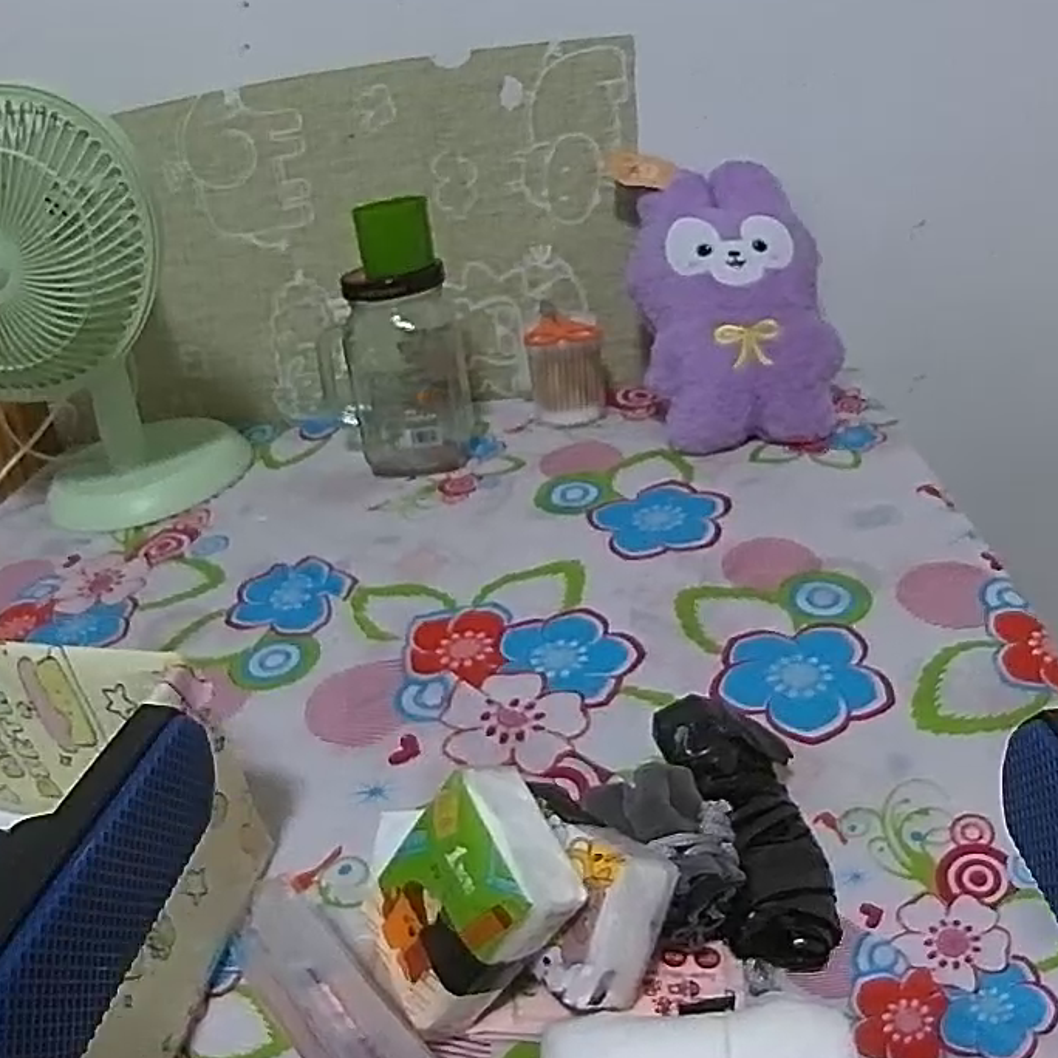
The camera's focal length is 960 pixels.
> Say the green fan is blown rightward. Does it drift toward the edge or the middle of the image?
the middle
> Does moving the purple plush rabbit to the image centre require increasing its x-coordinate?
no
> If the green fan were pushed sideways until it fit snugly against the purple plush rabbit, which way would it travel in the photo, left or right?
right
